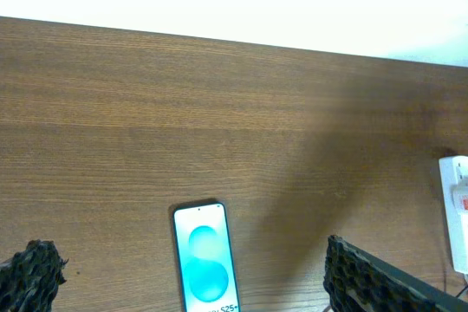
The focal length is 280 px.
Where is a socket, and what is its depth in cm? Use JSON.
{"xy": [455, 165], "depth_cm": 50.9}
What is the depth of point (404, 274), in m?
0.068
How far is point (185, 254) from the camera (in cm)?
38.2
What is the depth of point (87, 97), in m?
0.390
